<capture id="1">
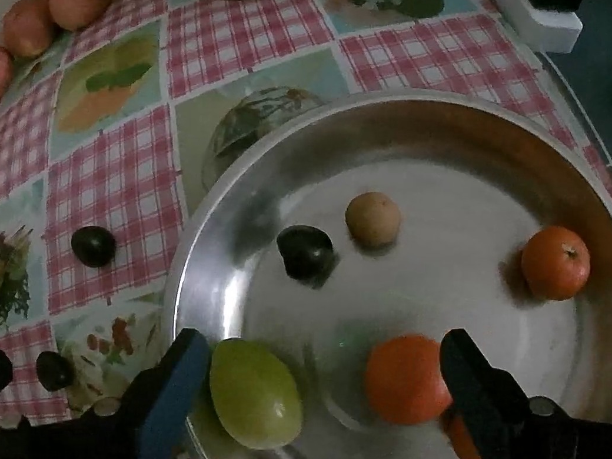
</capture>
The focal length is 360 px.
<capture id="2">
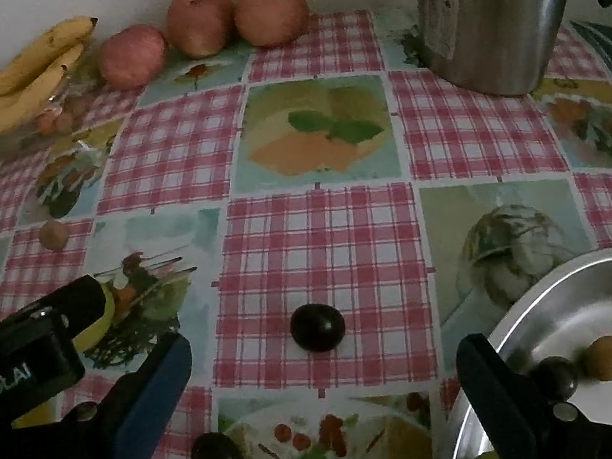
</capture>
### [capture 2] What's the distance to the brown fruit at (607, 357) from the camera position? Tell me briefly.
Estimated at 13.9 centimetres.

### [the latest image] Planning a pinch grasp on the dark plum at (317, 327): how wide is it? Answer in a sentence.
I'd put it at 2.8 centimetres.

